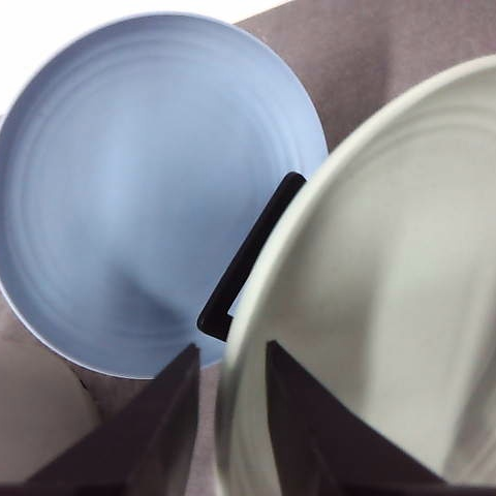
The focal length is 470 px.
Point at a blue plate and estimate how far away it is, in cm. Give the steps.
Position in the image: (137, 157)
Opposite edges: (53, 348), (224, 24)
Apparent size = sqrt((224 - 53)**2 + (348 - 24)**2) = 366 px
Physical size ~ 18.9 cm
Depth = focal length * physical size / apparent size = 470 * 18.9 / 366 = 24.3 cm
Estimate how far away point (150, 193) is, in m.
0.27
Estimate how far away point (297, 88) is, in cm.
26.6
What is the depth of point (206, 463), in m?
0.31
